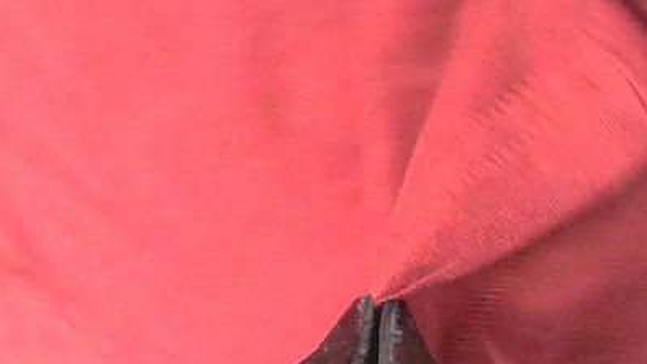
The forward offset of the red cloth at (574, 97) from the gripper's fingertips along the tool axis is 1.7 cm.
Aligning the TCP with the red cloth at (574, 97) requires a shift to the right.
